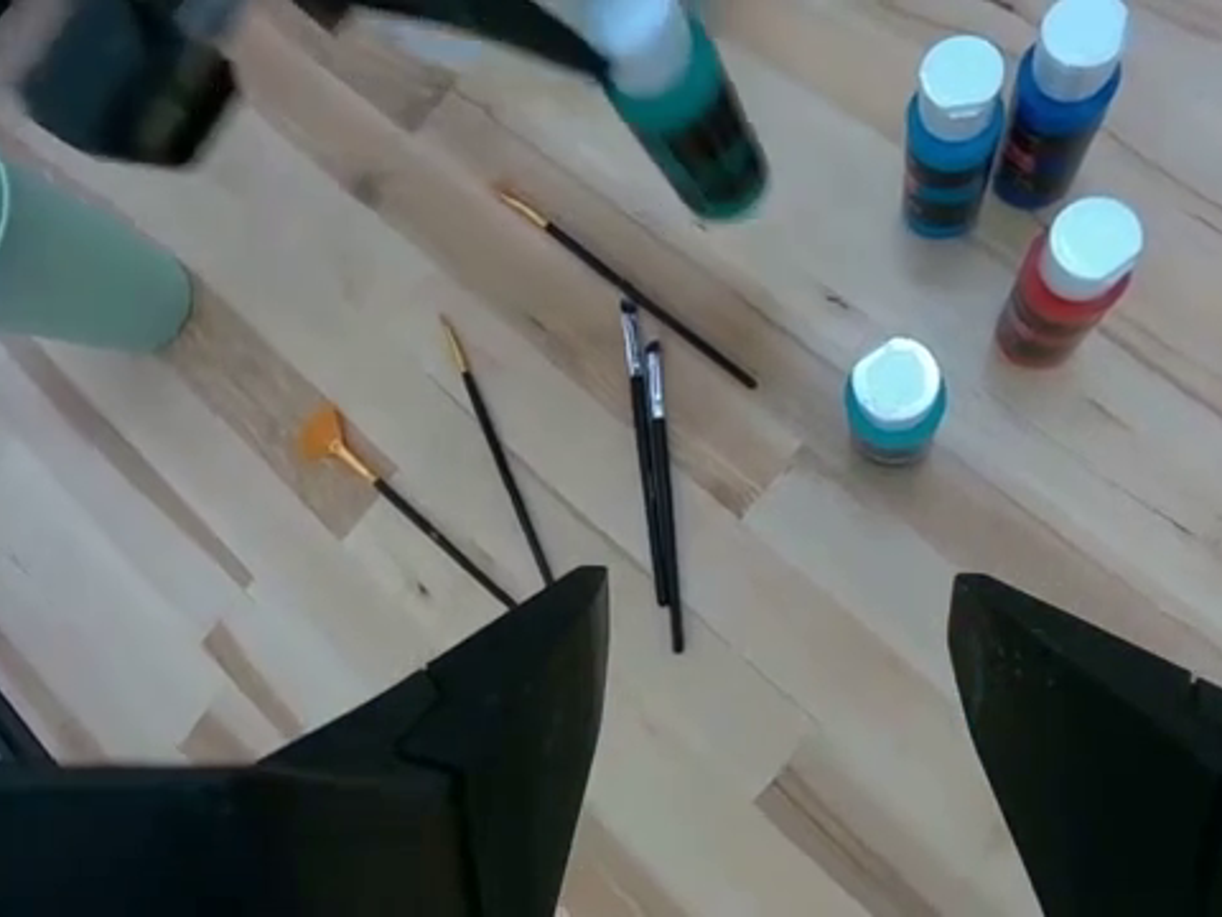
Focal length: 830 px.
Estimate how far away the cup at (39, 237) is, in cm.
37.4
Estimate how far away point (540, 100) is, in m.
0.41
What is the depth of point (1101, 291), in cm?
26.0
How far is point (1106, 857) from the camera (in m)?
0.07
